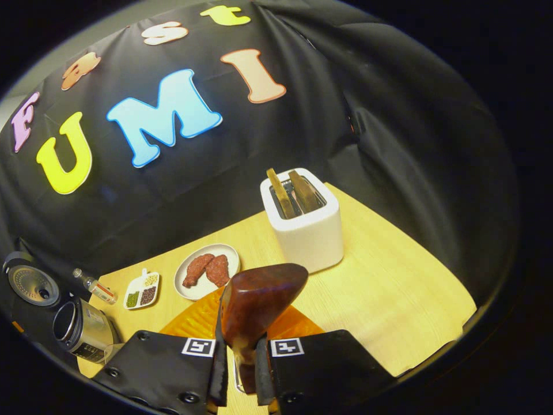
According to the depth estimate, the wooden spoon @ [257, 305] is 6.1 cm from the camera.
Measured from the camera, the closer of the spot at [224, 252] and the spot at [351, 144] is the spot at [224, 252].
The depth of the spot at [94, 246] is 48.3 cm.
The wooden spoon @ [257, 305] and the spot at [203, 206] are 64.1 cm apart.
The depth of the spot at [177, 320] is 7.5 cm.
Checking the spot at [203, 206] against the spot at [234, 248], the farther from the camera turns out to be the spot at [203, 206].
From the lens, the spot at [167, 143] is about 51.2 cm away.
